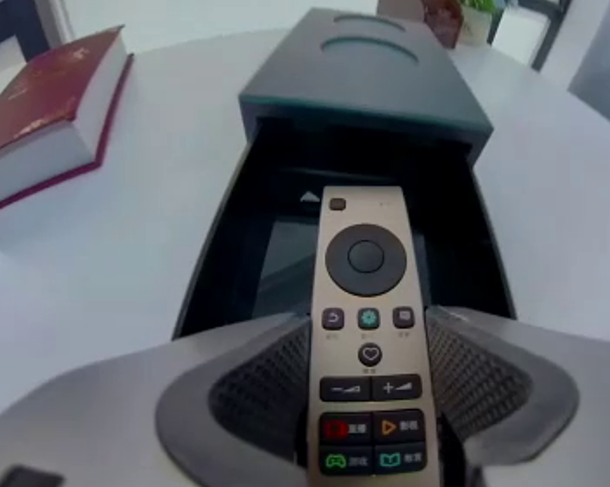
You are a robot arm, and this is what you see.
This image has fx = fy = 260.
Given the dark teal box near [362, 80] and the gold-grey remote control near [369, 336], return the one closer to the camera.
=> Looking at the dark teal box near [362, 80] and the gold-grey remote control near [369, 336], the camera sits closer to the gold-grey remote control.
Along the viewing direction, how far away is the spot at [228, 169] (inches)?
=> Measured from the camera, the spot at [228, 169] is 7.8 in away.
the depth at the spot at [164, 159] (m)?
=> From where the picture was taken, the spot at [164, 159] is about 0.205 m away.
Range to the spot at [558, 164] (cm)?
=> Along the camera's viewing axis, the spot at [558, 164] is 19.2 cm out.
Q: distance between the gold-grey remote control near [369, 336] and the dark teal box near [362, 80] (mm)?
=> The real-world distance between the gold-grey remote control near [369, 336] and the dark teal box near [362, 80] is approximately 141 mm.
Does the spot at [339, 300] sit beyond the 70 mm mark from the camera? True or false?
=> True
